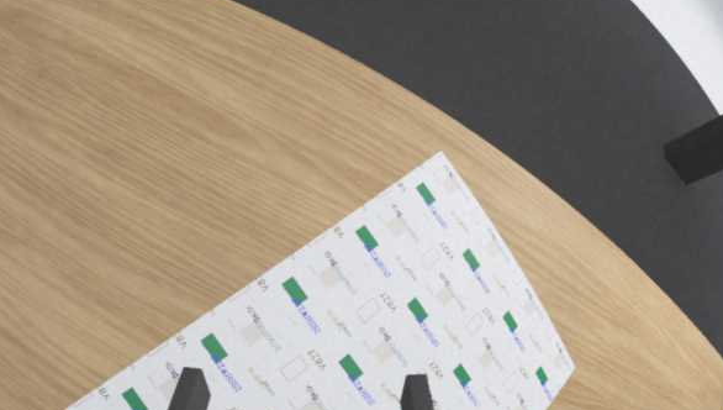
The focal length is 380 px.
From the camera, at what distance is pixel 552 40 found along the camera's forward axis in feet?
6.549

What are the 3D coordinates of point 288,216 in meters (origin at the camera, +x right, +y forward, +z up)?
(-0.043, 0.222, -0.007)

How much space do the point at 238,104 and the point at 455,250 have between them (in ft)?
0.568

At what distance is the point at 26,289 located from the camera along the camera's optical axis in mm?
152

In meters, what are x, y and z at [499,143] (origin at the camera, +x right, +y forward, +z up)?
(0.572, 1.510, 0.254)

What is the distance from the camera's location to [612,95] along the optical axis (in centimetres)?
209.4

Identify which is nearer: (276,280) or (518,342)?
(276,280)

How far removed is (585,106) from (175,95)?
2.236m

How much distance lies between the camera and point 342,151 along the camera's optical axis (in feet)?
0.812

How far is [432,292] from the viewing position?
9.42 inches

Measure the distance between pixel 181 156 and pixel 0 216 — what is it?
126 millimetres

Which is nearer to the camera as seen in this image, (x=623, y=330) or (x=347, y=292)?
(x=347, y=292)

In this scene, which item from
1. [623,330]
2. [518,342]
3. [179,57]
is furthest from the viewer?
[623,330]

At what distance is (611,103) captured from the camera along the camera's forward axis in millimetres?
2051

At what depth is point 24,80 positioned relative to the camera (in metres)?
0.183

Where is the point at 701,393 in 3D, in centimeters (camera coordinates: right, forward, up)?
(49.9, 34.9, -24.9)

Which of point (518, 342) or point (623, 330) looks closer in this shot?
point (518, 342)

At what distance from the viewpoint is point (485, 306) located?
251 millimetres

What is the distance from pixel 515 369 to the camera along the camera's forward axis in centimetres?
24.5

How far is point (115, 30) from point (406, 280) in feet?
0.888

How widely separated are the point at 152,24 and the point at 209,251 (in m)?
0.176

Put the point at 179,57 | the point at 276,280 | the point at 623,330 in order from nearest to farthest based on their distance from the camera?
1. the point at 276,280
2. the point at 179,57
3. the point at 623,330

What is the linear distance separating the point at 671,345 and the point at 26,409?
0.600 meters
